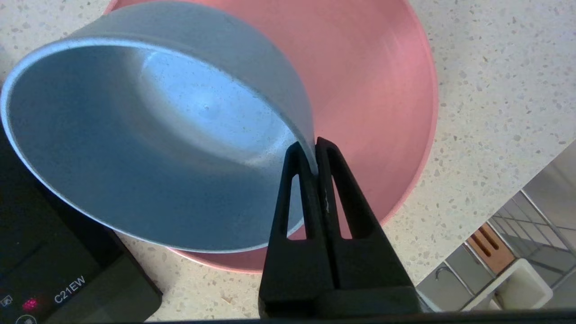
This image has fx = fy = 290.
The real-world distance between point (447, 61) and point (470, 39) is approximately 2.2 centimetres.
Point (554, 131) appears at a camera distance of 19.3 centimetres.
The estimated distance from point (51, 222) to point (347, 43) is 22.1 centimetres.
